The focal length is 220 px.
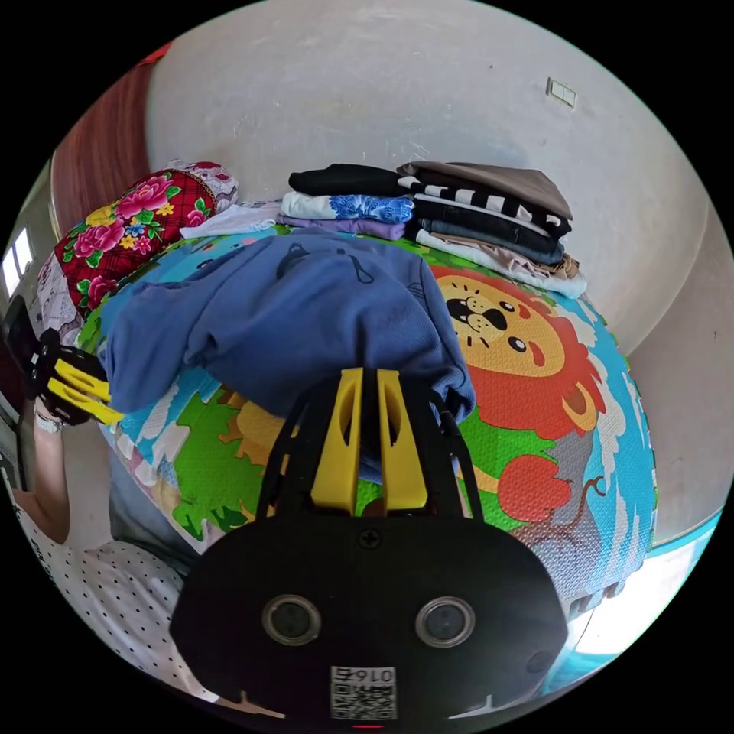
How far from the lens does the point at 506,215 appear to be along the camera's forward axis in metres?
0.31

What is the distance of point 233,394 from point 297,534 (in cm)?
19.8

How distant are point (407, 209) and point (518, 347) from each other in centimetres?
36.8

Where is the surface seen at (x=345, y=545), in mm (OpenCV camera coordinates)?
(-6, 42, 43)

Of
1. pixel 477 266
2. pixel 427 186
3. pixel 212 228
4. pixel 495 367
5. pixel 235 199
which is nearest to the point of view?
pixel 495 367

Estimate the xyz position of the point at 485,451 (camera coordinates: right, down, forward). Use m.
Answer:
(0.107, 0.072, 0.175)

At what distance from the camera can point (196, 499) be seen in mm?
136

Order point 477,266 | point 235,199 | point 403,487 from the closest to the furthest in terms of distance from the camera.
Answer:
point 403,487
point 477,266
point 235,199

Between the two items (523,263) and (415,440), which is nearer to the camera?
(415,440)

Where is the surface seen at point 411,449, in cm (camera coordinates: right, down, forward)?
(1.5, 2.7, 7.4)

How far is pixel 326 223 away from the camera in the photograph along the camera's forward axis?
46.6 cm

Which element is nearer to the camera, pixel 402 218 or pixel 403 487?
pixel 403 487

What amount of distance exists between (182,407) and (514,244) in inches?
24.99

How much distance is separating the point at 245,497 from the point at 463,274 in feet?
1.56

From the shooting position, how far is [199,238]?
483 millimetres

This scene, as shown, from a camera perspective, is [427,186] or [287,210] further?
[287,210]

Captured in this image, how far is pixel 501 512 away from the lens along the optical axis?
14.1 centimetres

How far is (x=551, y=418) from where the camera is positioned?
195 millimetres

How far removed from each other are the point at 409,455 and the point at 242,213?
3.227 ft

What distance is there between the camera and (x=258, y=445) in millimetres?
171

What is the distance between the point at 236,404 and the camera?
19.3 cm

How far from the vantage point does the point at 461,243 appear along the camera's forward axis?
420 millimetres

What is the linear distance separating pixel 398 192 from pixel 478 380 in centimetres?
44.7
